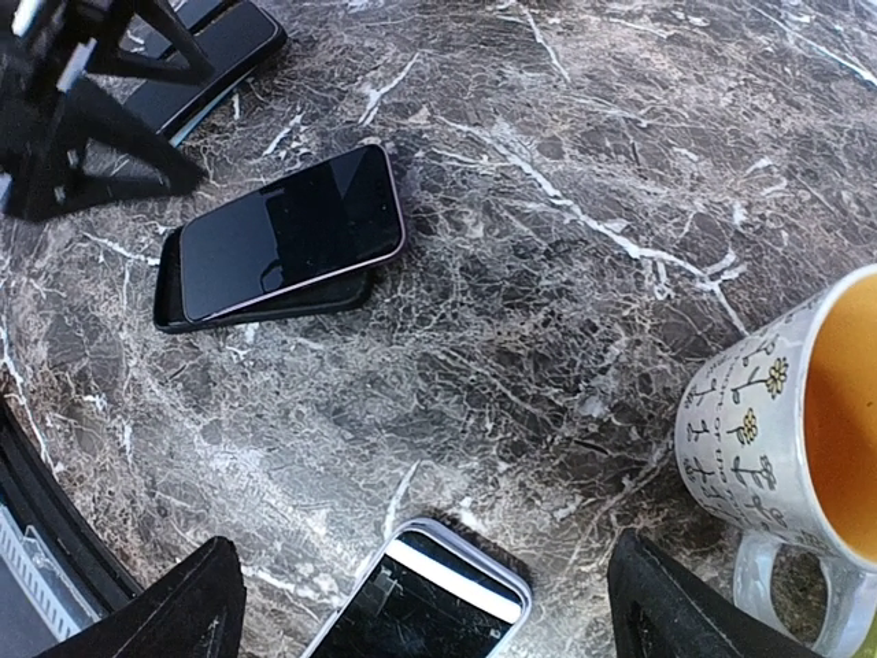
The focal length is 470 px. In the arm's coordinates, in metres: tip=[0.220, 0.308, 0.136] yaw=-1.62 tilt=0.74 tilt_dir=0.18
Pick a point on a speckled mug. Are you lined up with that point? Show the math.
Speckled mug: at (742, 446)
Where the gripper would land if lowered vertically: (481, 507)
Offset right in the picture ≈ 0.090 m
Offset up in the picture ≈ 0.021 m
Picture right, in the arm's axes = (cos(yaw), sin(yaw)) = (cos(-1.62), sin(-1.62)) = (-0.049, -0.999)
Picture up, in the arm's axes = (-sin(yaw), cos(yaw)) = (0.999, -0.049)
Move = offset right · picture right + offset up · picture up = 0.090 · (-0.049, -0.999) + 0.021 · (0.999, -0.049) = (0.017, -0.091) m
Goal = tip + move = (0.220, 0.308) + (0.017, -0.091) = (0.237, 0.217) m
Distance to move = √(0.017² + (-0.091)²) = 0.093 m
Lined up (within 0.02 m)? 0.093 ≥ 0.02, so no
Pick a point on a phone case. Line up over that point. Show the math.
Phone case: at (346, 294)
Where the gripper would land if lowered vertically: (481, 507)
Offset right in the picture ≈ -0.067 m
Offset up in the picture ≈ 0.108 m
Picture right, in the arm's axes = (cos(yaw), sin(yaw)) = (cos(-1.62), sin(-1.62)) = (-0.049, -0.999)
Picture up, in the arm's axes = (-sin(yaw), cos(yaw)) = (0.999, -0.049)
Move = offset right · picture right + offset up · picture up = -0.067 · (-0.049, -0.999) + 0.108 · (0.999, -0.049) = (0.111, 0.062) m
Goal = tip + move = (0.220, 0.308) + (0.111, 0.062) = (0.331, 0.370) m
Distance to move = √(0.111² + 0.062²) = 0.127 m
Already lined up (within 0.02 m)? 0.127 ≥ 0.02, so no
